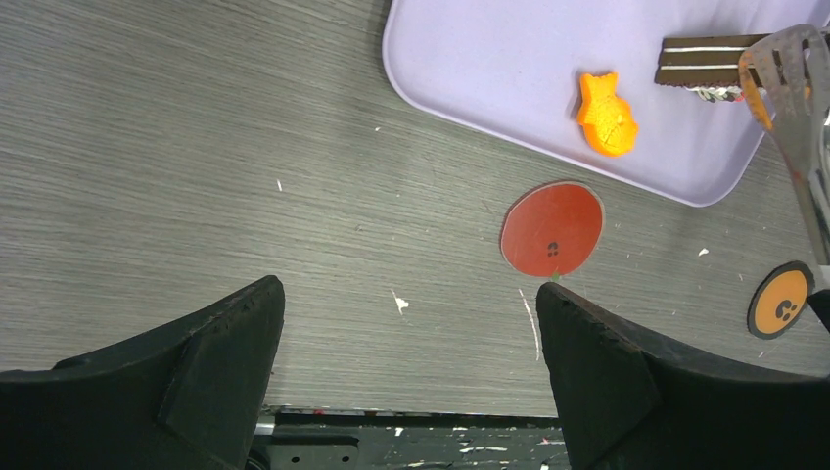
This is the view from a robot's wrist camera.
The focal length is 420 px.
The actual length of the fish-shaped sweet is close to 61 mm.
The z-distance from the camera to the fish-shaped sweet is 279 mm.
